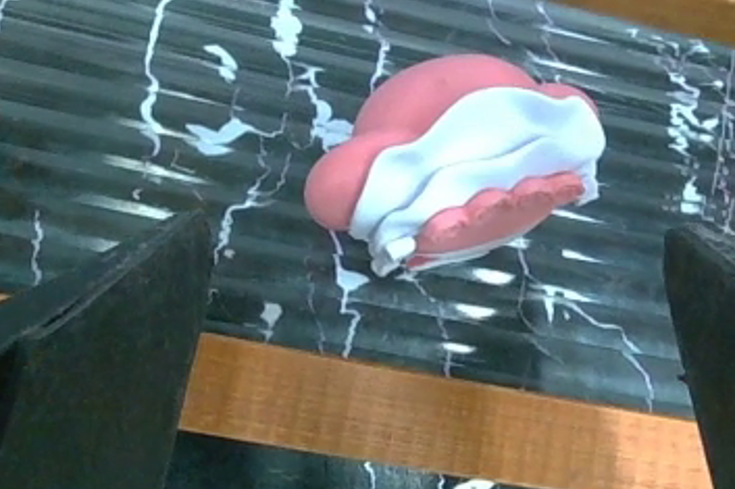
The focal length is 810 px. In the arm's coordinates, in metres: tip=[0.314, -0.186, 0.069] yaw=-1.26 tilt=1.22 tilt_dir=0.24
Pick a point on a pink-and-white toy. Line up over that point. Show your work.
Pink-and-white toy: at (463, 152)
Where the gripper would land: (440, 245)
Error right in the picture ≈ 0.001 m
Error up in the picture ≈ 0.012 m
Picture right, in the arm's axes = (cos(yaw), sin(yaw)) = (cos(-1.26), sin(-1.26)) = (0.306, -0.952)
Picture up, in the arm's axes = (-sin(yaw), cos(yaw)) = (0.952, 0.306)
Move = error right × picture right + error up × picture up = 0.001 × (0.306, -0.952) + 0.012 × (0.952, 0.306) = (0.012, 0.003) m
New position = tip + move = (0.314, -0.186) + (0.012, 0.003) = (0.326, -0.183) m
Distance to move = √(0.012² + 0.003²) = 0.012 m
Lined up before moving (within 0.02 m)? 0.012 < 0.02, so yes
